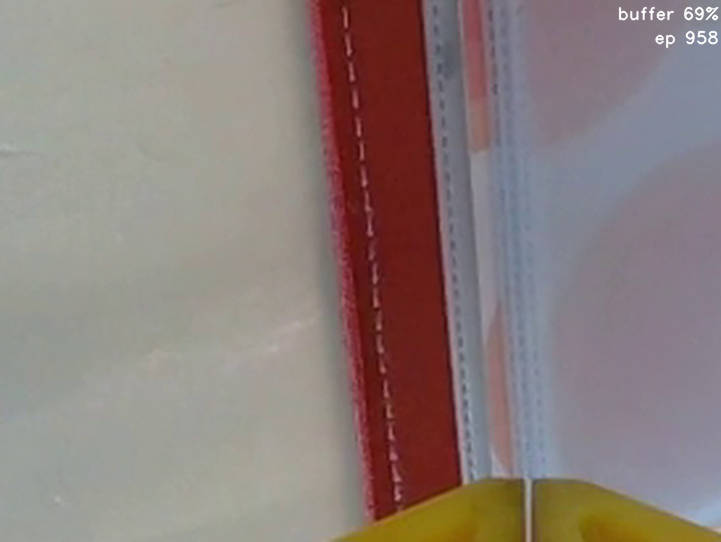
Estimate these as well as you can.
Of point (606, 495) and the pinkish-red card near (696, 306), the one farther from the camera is the pinkish-red card near (696, 306).
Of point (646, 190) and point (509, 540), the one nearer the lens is point (509, 540).
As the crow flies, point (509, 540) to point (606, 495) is 1 centimeter.
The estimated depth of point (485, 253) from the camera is 12 centimeters.
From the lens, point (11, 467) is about 12 centimeters away.
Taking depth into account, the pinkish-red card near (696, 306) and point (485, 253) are 3 centimeters apart.
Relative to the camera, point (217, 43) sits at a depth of 11 centimeters.
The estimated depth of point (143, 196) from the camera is 11 centimeters.
